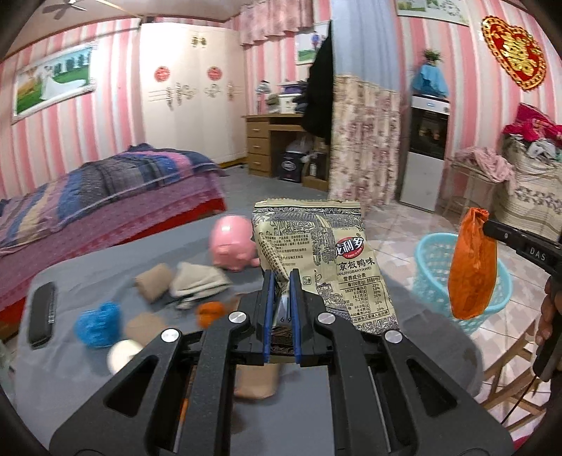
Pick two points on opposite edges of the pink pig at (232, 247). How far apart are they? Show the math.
Actual size ≈ 9.5 cm
Opposite edges: (226, 215), (237, 271)
Size in the image = √((237 - 226)² + (271 - 215)²) = 57 px
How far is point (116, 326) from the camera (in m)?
0.21
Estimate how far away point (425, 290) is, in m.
0.32
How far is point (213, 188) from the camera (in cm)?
130.2
